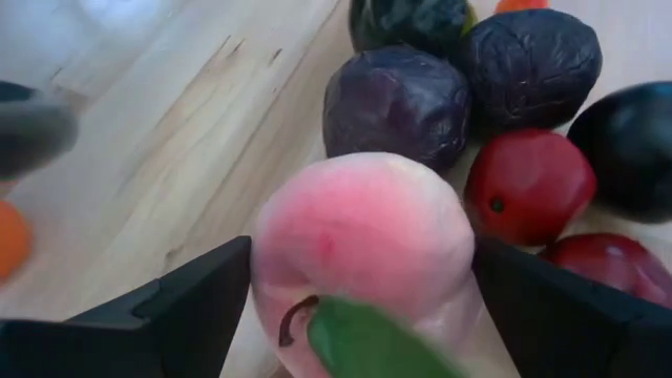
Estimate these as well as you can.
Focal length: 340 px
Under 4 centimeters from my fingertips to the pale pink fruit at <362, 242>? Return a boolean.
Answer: true
